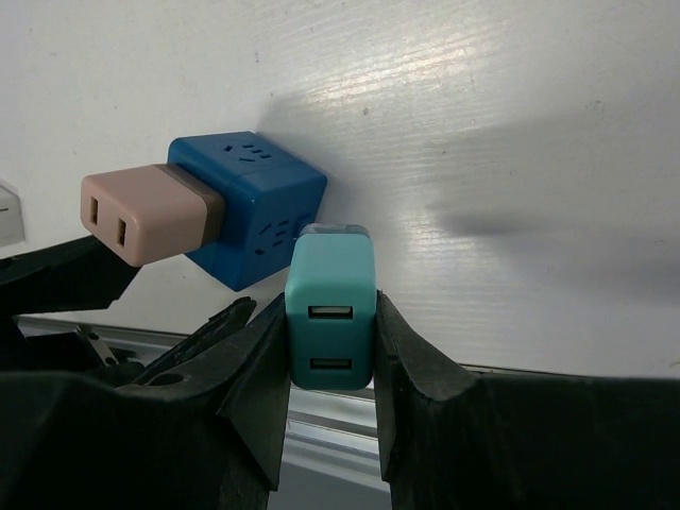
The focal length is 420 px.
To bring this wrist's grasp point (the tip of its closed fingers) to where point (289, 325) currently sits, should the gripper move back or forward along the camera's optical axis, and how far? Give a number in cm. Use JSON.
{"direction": "back", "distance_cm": 3.1}

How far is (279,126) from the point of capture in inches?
9.35

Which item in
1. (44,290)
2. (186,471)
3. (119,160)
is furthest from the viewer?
(119,160)

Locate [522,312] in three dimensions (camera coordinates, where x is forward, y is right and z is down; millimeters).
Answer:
(198, 82, 29)

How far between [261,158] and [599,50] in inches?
6.03

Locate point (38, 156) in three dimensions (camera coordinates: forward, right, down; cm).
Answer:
(38.8, -29.2, -9.0)

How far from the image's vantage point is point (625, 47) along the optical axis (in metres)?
0.150

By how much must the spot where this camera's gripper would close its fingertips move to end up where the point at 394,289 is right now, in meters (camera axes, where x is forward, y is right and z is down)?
(0.082, 0.031, 0.002)

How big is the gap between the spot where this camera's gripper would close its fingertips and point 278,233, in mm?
76

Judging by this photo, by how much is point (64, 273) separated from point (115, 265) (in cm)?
2.5

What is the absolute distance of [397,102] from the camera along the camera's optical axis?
0.199m

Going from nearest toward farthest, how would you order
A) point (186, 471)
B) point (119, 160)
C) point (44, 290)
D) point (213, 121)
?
point (186, 471), point (44, 290), point (213, 121), point (119, 160)

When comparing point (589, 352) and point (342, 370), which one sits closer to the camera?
point (342, 370)

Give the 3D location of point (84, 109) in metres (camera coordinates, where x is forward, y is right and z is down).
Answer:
(0.329, -0.211, -0.114)

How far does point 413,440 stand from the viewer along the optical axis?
31 mm

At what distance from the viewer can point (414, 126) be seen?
0.198 meters

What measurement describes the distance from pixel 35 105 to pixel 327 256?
1.247 ft

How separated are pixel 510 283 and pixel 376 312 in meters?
0.101

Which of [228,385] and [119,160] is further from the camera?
[119,160]

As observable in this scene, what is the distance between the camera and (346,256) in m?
0.130

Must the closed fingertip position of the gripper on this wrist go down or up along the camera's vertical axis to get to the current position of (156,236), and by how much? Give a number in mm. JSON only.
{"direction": "up", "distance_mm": 25}

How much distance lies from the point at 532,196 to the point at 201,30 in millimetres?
210

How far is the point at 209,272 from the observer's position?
209mm

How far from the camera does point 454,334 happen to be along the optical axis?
0.220m

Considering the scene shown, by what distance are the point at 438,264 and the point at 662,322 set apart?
0.317ft

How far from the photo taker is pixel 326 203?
0.237 meters

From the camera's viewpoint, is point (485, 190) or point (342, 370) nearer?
point (342, 370)
